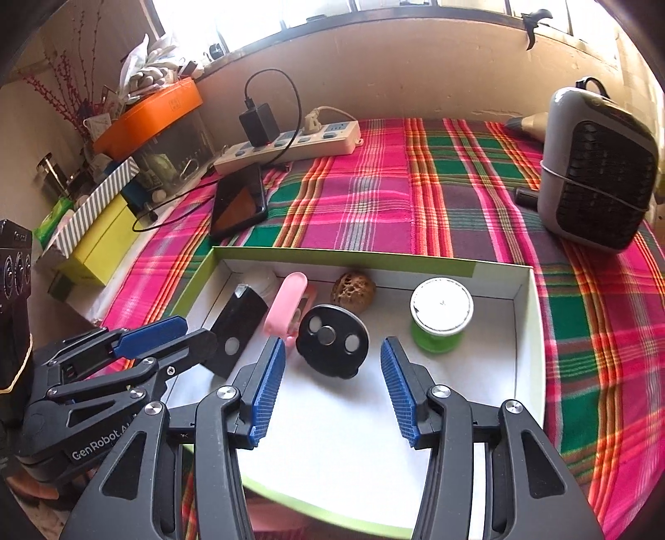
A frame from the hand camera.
depth check: point x=351, y=322 vs point x=383, y=110, which is farther
Answer: Point x=383, y=110
distance from camera to point x=173, y=348? [cm]
Answer: Approximately 11.7 centimetres
camera to point x=255, y=335 distance pls
[cm]
Answer: Approximately 17.9 centimetres
Along the viewing direction, how far away is point x=328, y=474? [cm]
Answer: Approximately 11.1 centimetres
Hey, which is nearer the camera, point x=505, y=133 or point x=328, y=236?
Answer: Point x=328, y=236
If you measured straight from point x=255, y=335 to point x=351, y=322 with a ruler, what would you get? [cm]
Answer: Approximately 7.9 centimetres
How far apart, point to point, are point x=328, y=474 and point x=173, y=348? [cm]
Answer: Approximately 11.0 centimetres
